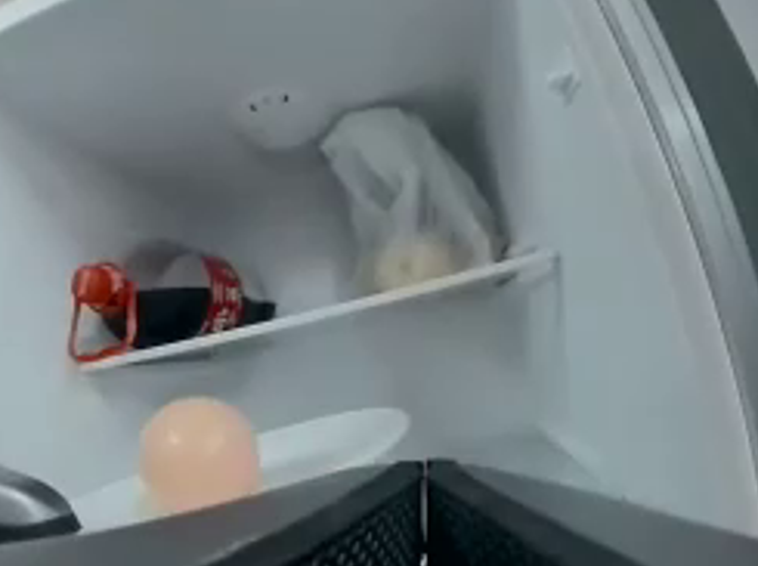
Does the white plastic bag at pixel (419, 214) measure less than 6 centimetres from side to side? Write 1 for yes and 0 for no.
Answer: 0
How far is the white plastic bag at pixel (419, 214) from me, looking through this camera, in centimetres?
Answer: 46.6 centimetres
